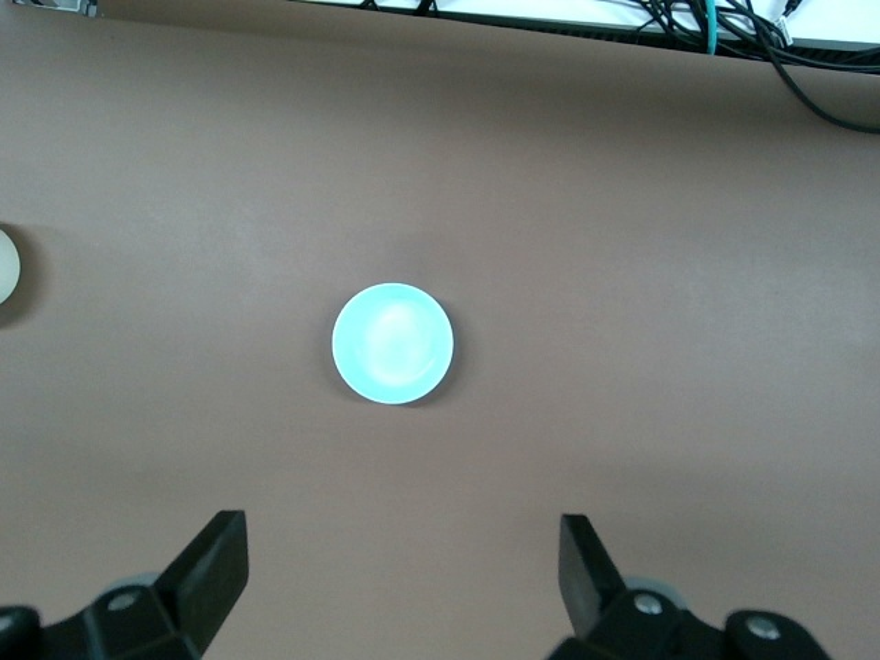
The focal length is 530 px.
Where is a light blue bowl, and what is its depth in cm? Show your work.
Pixel: (392, 333)
Endpoints: (333, 343), (453, 343)
Span in the image = 453 - 333 = 120 px
Physical span: about 12.2 cm
Distance from the camera = focal length * physical span / span in the image = 530 * 12.2 / 120 = 53.9 cm
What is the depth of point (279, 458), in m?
0.572
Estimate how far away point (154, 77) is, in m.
0.579
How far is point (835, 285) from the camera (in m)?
0.562
